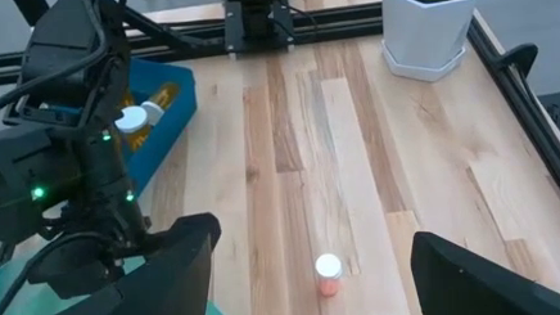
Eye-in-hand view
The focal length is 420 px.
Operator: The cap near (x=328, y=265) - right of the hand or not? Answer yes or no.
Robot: yes
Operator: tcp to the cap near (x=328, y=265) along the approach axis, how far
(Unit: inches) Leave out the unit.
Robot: 11.0
